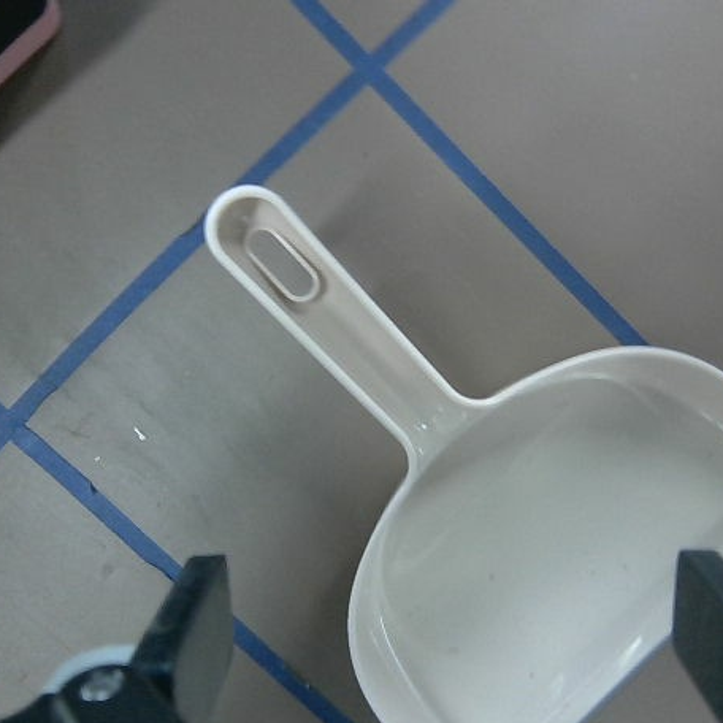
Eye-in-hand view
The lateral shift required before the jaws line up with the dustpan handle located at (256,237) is 3.3 in to the left.
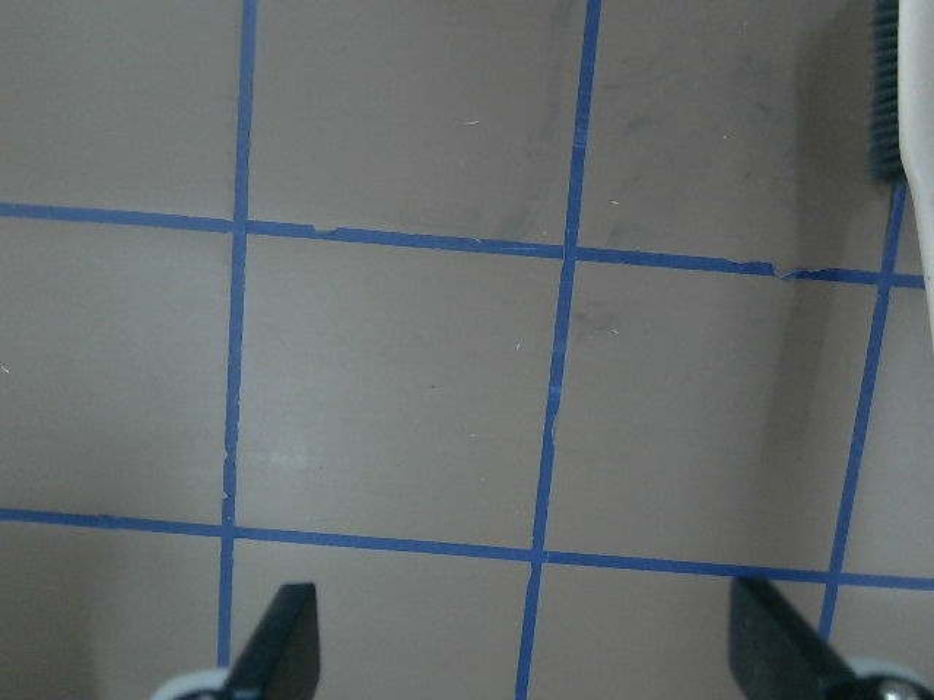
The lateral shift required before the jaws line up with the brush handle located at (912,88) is 10.7 in to the right.
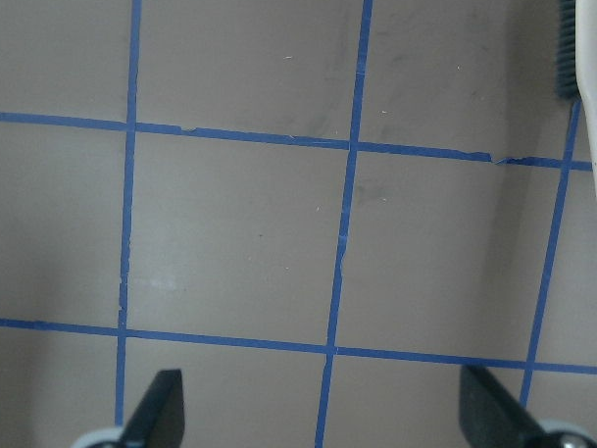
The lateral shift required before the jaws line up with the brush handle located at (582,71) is 10.7 in to the right.
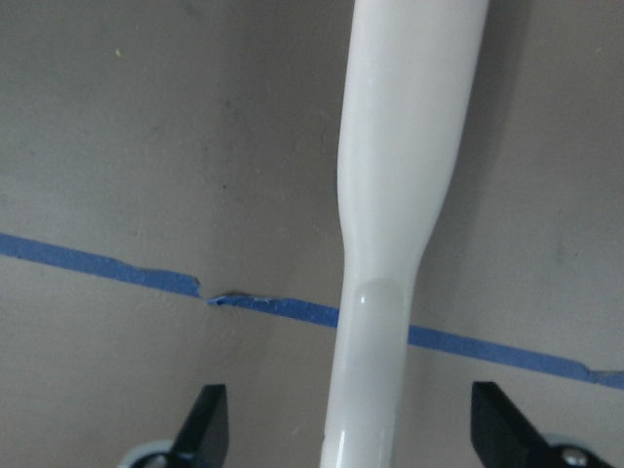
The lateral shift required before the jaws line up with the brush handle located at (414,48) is 0.7 in to the right.
